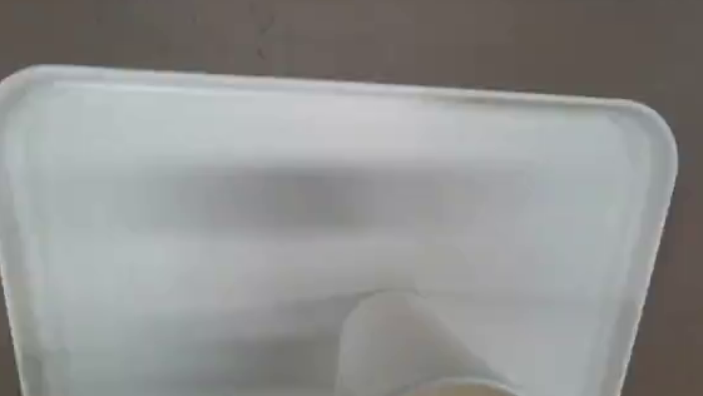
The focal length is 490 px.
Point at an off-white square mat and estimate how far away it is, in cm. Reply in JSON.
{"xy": [206, 214], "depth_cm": 21.8}
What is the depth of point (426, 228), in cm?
23.0
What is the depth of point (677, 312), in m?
0.262
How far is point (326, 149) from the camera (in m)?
0.214
